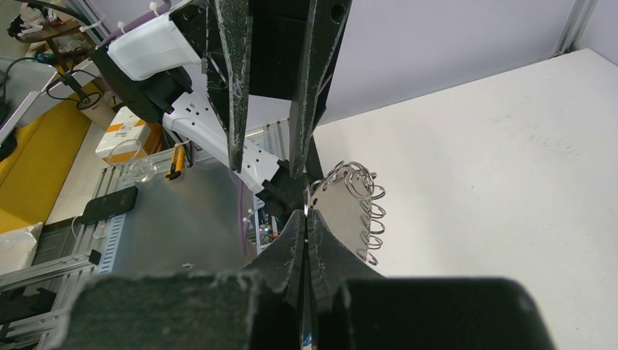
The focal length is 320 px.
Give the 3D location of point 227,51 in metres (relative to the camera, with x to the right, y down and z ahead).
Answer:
(-0.040, -0.062, 0.153)

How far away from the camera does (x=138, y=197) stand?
800mm

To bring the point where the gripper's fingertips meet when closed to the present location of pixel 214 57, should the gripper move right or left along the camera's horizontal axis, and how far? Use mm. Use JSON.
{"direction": "left", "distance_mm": 53}

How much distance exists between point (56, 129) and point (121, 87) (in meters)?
2.401

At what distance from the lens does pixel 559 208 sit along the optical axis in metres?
0.534

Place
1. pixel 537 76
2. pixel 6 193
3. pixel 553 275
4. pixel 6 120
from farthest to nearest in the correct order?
pixel 6 193
pixel 537 76
pixel 553 275
pixel 6 120

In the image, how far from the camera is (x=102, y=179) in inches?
34.95

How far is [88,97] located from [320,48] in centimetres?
288.9

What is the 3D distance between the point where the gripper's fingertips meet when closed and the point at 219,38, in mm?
109

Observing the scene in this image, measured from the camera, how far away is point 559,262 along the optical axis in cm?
48.5

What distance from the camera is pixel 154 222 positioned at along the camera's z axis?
73.6cm

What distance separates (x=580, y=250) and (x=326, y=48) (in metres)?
0.559

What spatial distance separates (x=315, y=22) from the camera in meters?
0.158

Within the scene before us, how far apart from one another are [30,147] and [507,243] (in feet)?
8.663

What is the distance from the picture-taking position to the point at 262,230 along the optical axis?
0.643 meters

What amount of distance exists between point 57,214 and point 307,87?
98.54 inches

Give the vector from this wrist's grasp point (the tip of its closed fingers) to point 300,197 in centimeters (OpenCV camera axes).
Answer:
(-1.5, 1.8, 42.7)

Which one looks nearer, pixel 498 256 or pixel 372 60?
pixel 498 256

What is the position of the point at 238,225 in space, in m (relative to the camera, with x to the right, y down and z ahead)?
(-0.151, 0.102, 0.671)

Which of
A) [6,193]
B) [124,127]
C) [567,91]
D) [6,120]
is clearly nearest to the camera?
[6,120]

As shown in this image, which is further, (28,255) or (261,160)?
(28,255)

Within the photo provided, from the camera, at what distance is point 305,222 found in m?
0.127

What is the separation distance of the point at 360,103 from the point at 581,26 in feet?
1.792

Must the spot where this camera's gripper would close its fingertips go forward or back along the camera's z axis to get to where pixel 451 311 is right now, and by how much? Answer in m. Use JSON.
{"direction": "back", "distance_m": 0.118}

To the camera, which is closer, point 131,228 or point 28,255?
point 131,228

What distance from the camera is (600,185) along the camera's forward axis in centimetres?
54.1

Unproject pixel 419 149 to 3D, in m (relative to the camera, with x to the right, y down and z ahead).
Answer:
(0.239, -0.061, 0.683)
